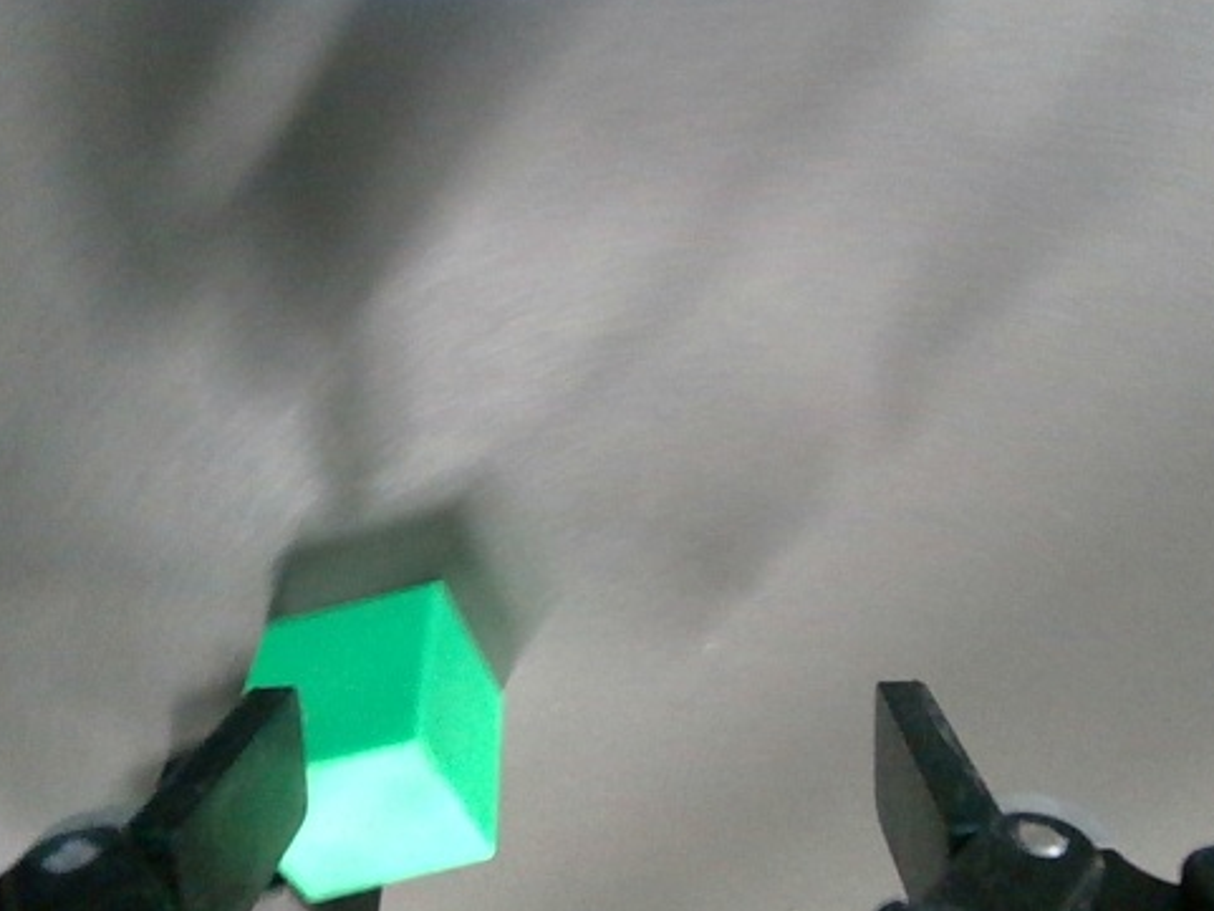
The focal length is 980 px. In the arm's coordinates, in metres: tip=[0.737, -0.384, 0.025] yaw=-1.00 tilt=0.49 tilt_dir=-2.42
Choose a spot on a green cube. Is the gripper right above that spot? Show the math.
Green cube: pixel (382, 745)
Spot straight below the gripper: (586, 617)
Gap right in the image ≈ -0.032 m
Gap up in the image ≈ 0.013 m, after correcting for the viewing angle (in raw pixels, the point is below the landing spot)
Image right, in the arm's axes = (cos(yaw), sin(yaw)) = (cos(-1.00), sin(-1.00)) = (0.540, -0.841)
Image up, in the arm's axes = (-sin(yaw), cos(yaw)) = (0.841, 0.540)
Move = gap right × image right + gap up × image up = -0.032 × (0.540, -0.841) + 0.013 × (0.841, 0.540) = (-0.006, 0.034) m
Goal = tip + move = (0.737, -0.384) + (-0.006, 0.034) = (0.731, -0.350) m
Length of the move = √((-0.006)² + 0.034²) = 0.035 m
Lined up (within 0.02 m)? 0.035 ≥ 0.02, so no
